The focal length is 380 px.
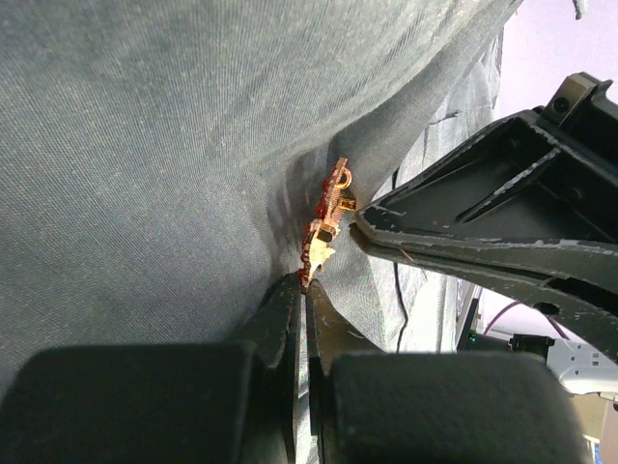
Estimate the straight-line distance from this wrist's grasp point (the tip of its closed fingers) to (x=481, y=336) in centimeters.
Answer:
58.0

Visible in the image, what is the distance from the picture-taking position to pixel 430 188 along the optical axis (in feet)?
0.480

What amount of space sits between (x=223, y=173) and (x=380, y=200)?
61mm

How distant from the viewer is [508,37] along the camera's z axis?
613mm

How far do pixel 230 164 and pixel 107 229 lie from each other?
37 mm

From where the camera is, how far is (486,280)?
0.144 metres

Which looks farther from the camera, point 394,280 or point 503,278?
point 394,280

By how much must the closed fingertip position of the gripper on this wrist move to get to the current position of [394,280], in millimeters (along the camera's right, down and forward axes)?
(59, 11, 106)

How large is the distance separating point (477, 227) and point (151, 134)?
0.111 meters

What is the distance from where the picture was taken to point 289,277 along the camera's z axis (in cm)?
13.4

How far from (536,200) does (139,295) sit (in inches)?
5.67

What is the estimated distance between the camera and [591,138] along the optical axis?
14.7cm

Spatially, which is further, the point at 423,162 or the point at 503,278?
the point at 423,162

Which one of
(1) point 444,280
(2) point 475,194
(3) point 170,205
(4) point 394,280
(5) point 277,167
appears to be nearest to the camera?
(3) point 170,205

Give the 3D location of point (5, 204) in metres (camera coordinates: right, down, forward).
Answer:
(-0.054, -0.006, 0.066)

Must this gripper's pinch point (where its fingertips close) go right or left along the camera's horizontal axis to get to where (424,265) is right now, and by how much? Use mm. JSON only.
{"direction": "right", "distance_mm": 45}

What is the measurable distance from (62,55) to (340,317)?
0.079 metres

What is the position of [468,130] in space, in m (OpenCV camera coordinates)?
(0.178, -0.118, 0.422)

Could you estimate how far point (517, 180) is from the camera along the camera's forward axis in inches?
5.51

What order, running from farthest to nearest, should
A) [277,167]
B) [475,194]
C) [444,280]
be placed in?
1. [444,280]
2. [475,194]
3. [277,167]

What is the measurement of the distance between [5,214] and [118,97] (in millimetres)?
30

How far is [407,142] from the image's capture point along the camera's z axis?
141 mm

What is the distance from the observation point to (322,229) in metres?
0.138

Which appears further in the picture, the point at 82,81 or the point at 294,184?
the point at 294,184

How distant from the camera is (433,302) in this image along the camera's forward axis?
14.90 inches

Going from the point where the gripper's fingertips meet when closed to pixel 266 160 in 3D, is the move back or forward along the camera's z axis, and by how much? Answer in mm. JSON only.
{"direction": "back", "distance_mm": 36}

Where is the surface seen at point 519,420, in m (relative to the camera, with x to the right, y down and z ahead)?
(0.017, 0.015, 0.030)
